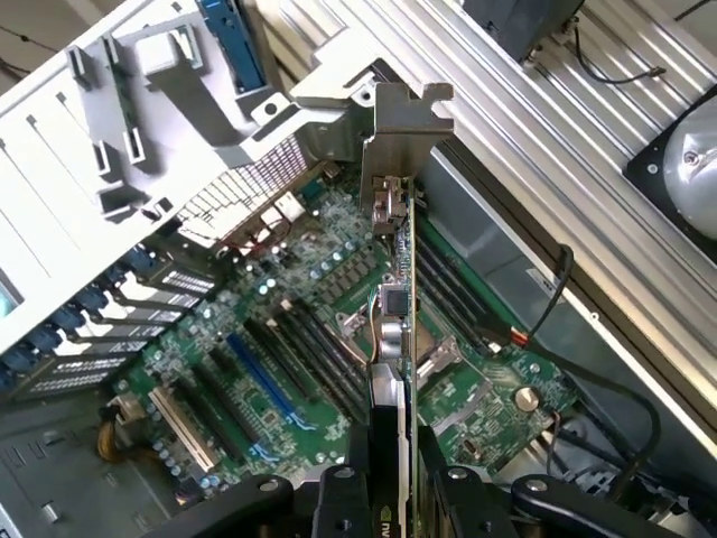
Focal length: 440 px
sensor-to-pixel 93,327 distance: 30.9 centimeters
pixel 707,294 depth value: 41.5 centimeters
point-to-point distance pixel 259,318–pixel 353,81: 22.6 centimeters
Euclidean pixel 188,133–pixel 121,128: 6.9 centimeters
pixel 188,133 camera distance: 45.1 centimeters
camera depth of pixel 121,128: 44.9 centimeters
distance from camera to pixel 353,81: 27.4 centimeters
